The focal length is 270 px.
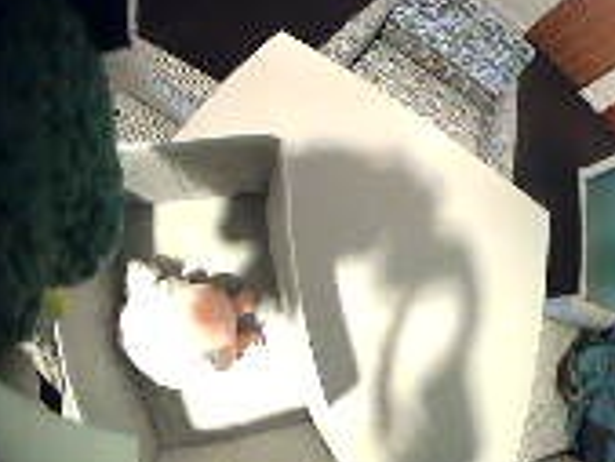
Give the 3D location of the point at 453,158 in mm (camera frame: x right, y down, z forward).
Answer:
(298, -158, 508)

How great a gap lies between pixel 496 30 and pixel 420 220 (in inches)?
38.28

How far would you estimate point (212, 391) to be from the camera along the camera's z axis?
33.9 centimetres

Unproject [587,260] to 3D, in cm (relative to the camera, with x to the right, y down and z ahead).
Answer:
(225.8, 28.8, 145.3)

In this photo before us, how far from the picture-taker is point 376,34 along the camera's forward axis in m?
0.987

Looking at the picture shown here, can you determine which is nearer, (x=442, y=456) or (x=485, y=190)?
(x=442, y=456)

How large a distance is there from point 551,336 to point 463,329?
2.689 feet

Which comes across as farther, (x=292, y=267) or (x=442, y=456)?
(x=442, y=456)

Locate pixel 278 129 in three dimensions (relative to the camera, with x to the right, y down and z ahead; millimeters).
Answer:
(-54, -164, 452)

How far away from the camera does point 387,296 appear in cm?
41.5

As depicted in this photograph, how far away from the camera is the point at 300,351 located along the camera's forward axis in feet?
0.905

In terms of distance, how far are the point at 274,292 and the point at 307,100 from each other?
0.329 metres

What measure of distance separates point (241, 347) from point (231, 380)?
0.199 feet

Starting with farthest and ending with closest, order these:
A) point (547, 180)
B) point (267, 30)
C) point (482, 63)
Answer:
point (547, 180)
point (267, 30)
point (482, 63)

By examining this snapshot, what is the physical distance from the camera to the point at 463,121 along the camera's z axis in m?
0.988

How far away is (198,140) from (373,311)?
1.058 feet

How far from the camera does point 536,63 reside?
87.47 inches

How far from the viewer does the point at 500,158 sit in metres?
0.796

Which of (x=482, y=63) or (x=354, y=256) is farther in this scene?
(x=482, y=63)

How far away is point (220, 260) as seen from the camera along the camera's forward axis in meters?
0.381

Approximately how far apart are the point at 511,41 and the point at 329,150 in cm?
100.8

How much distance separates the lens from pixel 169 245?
0.372 m

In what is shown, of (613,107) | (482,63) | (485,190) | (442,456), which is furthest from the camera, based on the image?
(613,107)
